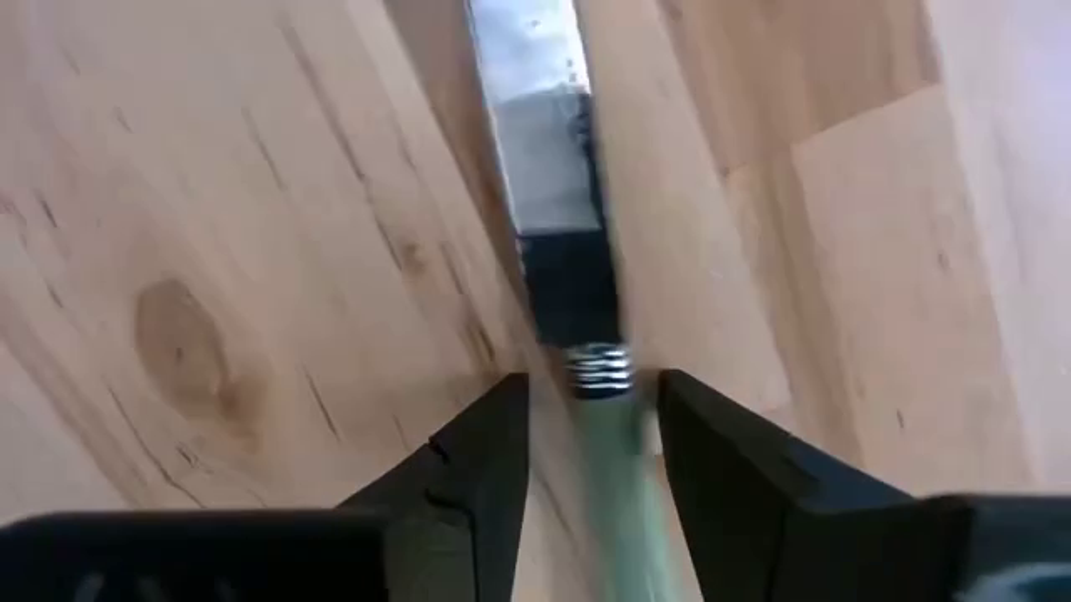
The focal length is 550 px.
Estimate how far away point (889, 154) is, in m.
0.102
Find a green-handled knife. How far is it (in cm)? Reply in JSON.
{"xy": [526, 32], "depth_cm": 9.4}
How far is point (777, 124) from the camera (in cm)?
10.0
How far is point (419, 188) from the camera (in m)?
0.101
